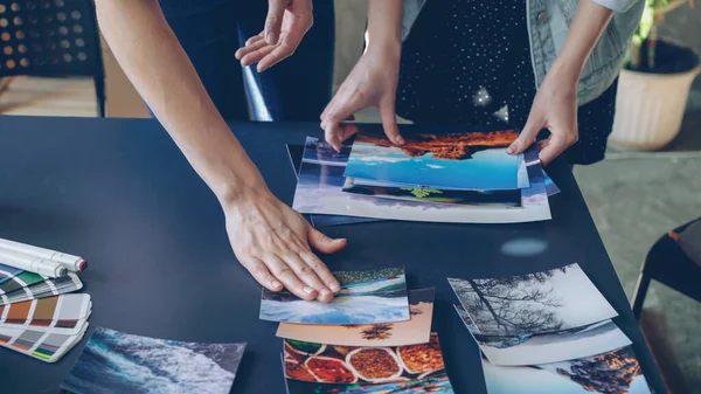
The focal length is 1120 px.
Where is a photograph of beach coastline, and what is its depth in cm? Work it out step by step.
Pixel: (367, 206)
Endpoints: (295, 194), (549, 211)
Span in pixels = sqrt((549 - 295)**2 + (211 - 194)**2) = 255 px
Physical span ~ 29.6 cm
Distance = focal length * physical span / span in pixels = 1120 * 29.6 / 255 = 130.0 cm
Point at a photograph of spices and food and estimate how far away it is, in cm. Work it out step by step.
Pixel: (361, 363)
Endpoints: (285, 363), (443, 363)
Span in pixels = 443 - 285 = 158 px
Physical span ~ 15.4 cm
Distance = focal length * physical span / span in pixels = 1120 * 15.4 / 158 = 109.2 cm
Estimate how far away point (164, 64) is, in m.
1.24
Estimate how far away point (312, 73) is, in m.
1.58
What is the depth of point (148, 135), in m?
1.45
